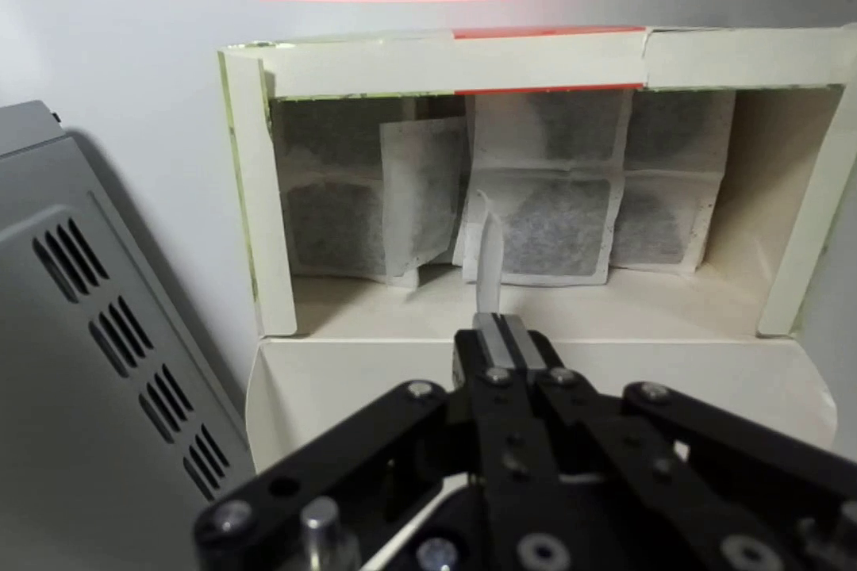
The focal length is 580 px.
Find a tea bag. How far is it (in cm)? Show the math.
Position in the image: (552, 205)
Edges: (541, 284), (544, 170)
Apparent size = sqrt((544 - 541)**2 + (284 - 170)**2) = 114 px
Physical size ~ 6.2 cm
Distance = focal length * physical size / apparent size = 580 * 6.2 / 114 = 31.5 cm
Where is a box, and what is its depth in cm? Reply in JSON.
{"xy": [693, 331], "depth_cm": 27.1}
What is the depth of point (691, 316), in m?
0.284
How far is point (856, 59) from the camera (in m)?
0.206
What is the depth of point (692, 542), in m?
0.073
